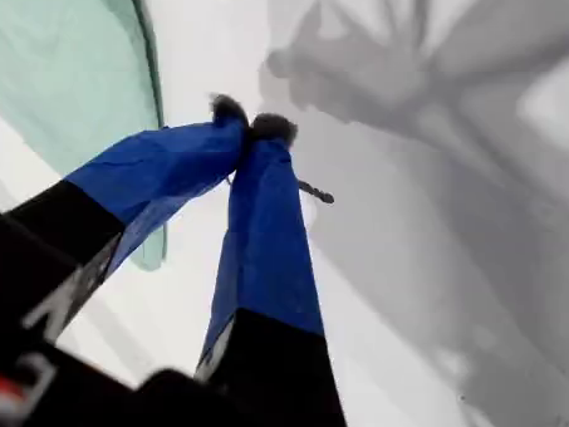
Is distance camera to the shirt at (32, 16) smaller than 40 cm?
Yes

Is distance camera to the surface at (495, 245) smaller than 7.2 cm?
No

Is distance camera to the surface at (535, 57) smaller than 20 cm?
Yes

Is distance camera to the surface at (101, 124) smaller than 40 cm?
Yes

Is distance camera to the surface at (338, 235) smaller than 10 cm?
No

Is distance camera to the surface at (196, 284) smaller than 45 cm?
Yes

